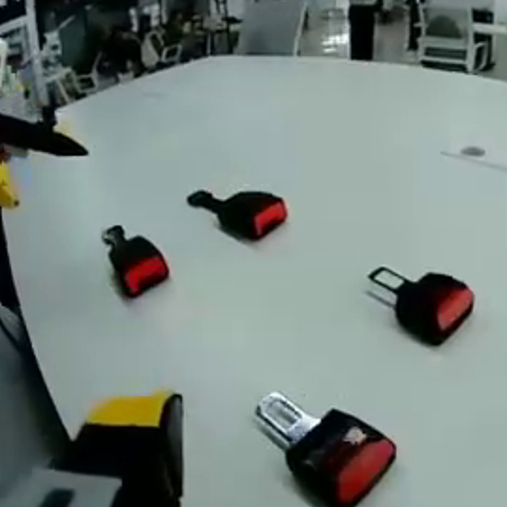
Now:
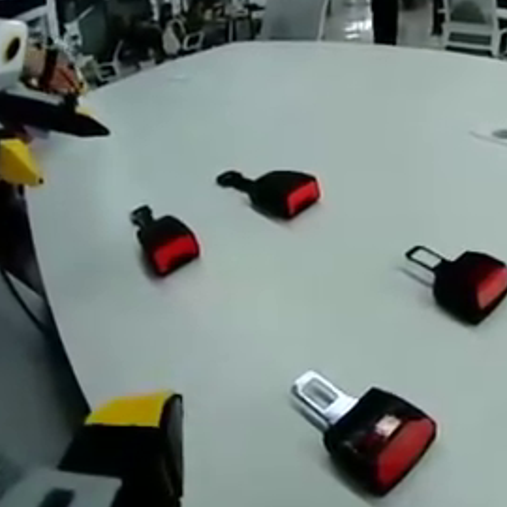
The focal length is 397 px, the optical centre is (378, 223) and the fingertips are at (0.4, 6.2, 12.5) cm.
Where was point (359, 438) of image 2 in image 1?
[319, 456]
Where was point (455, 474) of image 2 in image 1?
[416, 492]
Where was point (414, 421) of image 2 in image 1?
[373, 442]
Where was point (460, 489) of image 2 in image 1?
[424, 506]
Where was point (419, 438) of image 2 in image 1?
[379, 458]
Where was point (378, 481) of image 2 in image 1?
[339, 499]
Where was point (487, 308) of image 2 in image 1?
[448, 329]
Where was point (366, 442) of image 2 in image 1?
[327, 460]
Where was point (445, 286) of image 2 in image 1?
[407, 307]
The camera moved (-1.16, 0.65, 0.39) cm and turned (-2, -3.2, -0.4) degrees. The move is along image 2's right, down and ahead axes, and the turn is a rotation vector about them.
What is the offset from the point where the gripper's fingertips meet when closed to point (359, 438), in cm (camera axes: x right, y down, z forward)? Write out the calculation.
In image 1: (319, 456)
Lens distortion: too large to triangulate
Depth ≈ 18.2 cm
Right of the camera ≈ -1.0 cm
Down from the camera ≈ 11.0 cm
Offset = (right, down, depth) - fingertips = (-1.0, 11.0, 18.2) - (0.4, 6.2, 12.5) = (-1.4, 4.8, 5.7) cm
Is that point where the fingertips would close? no
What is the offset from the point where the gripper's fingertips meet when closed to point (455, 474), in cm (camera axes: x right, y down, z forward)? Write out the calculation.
In image 1: (416, 492)
Lens distortion: too large to triangulate
Depth ≈ 18.6 cm
Right of the camera ≈ 4.3 cm
Down from the camera ≈ 14.0 cm
Offset = (right, down, depth) - fingertips = (4.3, 14.0, 18.6) - (0.4, 6.2, 12.5) = (3.9, 7.8, 6.1) cm
Is that point where the fingertips would close? no
